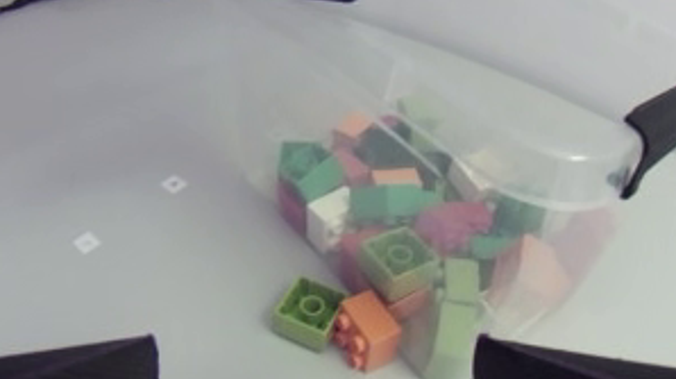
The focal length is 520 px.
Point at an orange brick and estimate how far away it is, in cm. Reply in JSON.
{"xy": [370, 325], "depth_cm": 26.5}
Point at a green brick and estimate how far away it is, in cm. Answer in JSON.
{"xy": [307, 309], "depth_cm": 29.4}
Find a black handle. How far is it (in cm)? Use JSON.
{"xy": [672, 121], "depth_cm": 14.7}
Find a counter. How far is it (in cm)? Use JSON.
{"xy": [48, 223], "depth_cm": 35.6}
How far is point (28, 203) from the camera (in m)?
0.374
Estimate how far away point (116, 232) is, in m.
0.352
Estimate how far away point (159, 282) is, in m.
0.319
